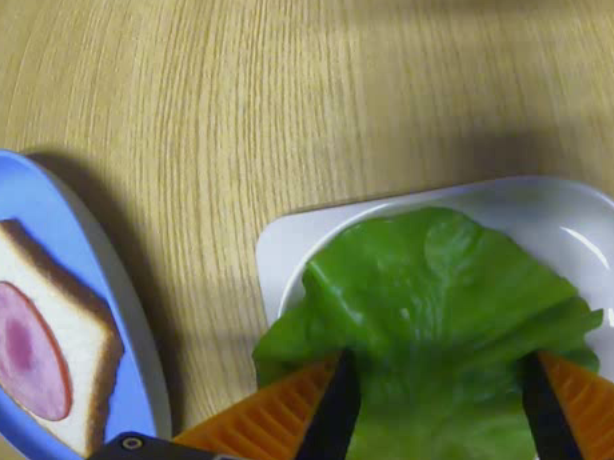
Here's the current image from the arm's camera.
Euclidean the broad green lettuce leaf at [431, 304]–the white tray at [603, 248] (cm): 7.0
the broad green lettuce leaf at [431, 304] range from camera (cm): 14.0
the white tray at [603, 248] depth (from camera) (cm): 13.4
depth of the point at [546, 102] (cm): 14.5
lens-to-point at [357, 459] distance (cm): 14.5
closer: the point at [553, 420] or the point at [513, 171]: point at [553, 420]
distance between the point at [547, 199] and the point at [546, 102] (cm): 4.6
